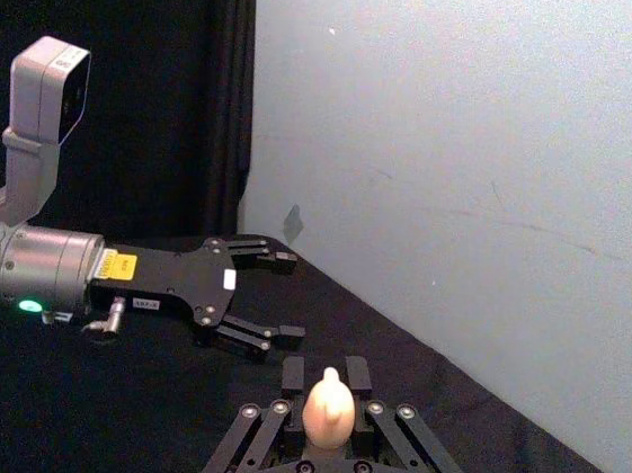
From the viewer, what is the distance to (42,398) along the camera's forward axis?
36.6 cm

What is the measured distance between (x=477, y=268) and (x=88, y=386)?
1.312ft

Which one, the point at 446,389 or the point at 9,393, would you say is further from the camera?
the point at 446,389

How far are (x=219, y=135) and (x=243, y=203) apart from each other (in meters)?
0.163

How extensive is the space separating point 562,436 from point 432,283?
7.83 inches

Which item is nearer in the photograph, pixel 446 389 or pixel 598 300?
pixel 598 300

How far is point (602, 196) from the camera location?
1.227 ft

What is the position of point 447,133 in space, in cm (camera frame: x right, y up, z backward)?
(14.9, 11.7, -50.2)

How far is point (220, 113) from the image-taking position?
2.886 ft

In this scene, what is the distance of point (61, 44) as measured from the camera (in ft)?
0.717

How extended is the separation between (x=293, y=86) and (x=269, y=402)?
1.820 ft

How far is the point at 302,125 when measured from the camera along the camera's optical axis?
0.756m

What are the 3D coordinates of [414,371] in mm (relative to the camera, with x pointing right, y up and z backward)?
(106, -145, -483)

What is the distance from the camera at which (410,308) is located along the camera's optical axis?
1.868 ft

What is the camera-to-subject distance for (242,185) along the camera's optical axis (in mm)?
959

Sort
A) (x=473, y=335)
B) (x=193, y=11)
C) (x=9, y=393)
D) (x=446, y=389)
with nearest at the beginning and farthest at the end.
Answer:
(x=9, y=393) → (x=446, y=389) → (x=473, y=335) → (x=193, y=11)

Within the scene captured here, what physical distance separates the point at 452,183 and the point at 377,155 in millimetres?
131

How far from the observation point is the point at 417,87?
53.6 cm

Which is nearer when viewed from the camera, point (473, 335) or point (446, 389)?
point (446, 389)

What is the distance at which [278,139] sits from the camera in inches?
32.58

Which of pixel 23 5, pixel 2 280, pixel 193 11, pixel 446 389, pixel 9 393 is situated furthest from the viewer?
pixel 193 11

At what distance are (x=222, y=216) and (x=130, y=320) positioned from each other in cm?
47.4

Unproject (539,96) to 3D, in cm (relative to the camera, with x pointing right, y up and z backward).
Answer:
(20.7, 13.0, -41.2)
